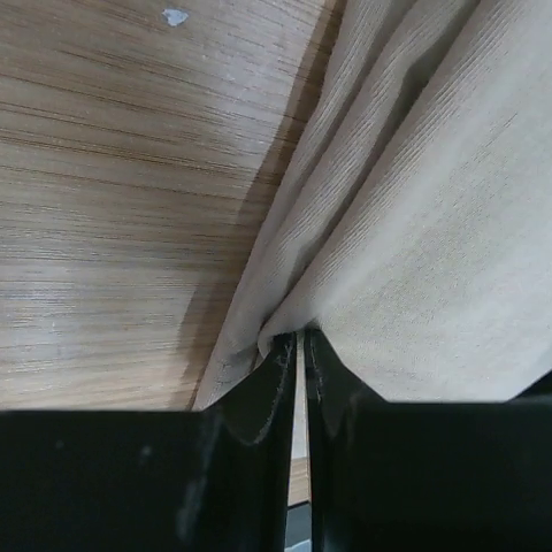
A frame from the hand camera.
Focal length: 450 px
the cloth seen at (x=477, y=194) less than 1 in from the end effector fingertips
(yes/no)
No.
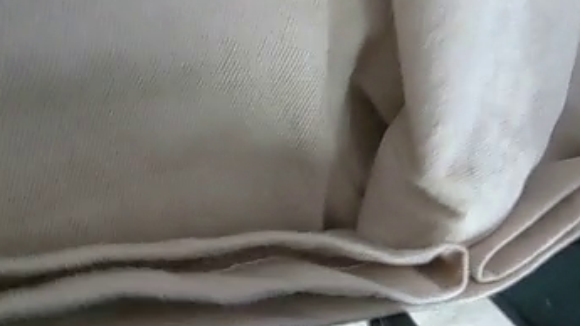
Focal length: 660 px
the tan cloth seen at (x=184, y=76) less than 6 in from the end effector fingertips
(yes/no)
Yes.
